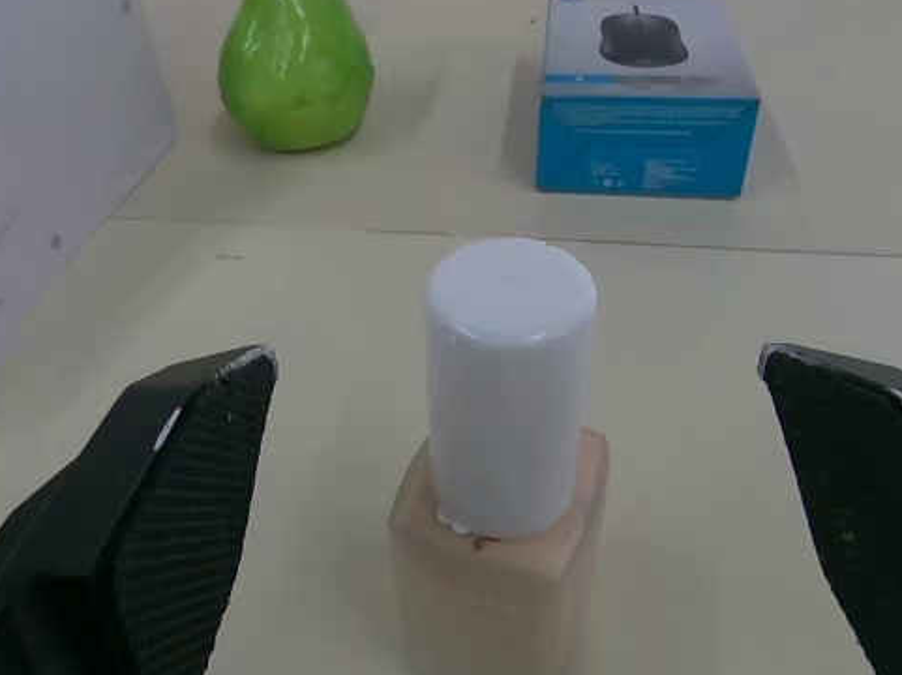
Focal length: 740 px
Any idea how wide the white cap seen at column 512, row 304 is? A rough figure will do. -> 23 millimetres.
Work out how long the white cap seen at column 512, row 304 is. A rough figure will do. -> 48 millimetres.
